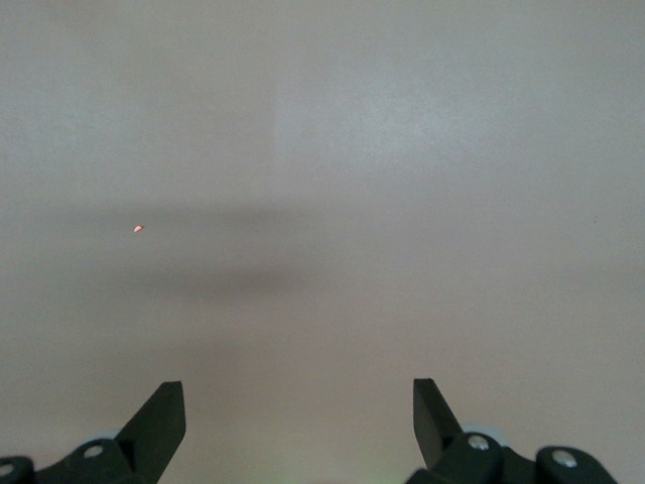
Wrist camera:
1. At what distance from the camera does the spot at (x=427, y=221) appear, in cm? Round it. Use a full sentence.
The camera is separated from the spot at (x=427, y=221) by 57cm.
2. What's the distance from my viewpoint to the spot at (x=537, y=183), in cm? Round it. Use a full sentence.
The spot at (x=537, y=183) appears at a camera distance of 55cm.
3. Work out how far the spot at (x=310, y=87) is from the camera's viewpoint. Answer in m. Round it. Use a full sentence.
The camera sees the spot at (x=310, y=87) at a depth of 0.53m.
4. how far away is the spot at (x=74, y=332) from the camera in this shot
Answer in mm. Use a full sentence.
The z-distance from the camera to the spot at (x=74, y=332) is 606mm.
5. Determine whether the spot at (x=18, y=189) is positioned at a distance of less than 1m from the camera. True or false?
true
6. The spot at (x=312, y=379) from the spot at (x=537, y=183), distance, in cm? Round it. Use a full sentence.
The straight-line distance between the spot at (x=312, y=379) and the spot at (x=537, y=183) is 45cm.
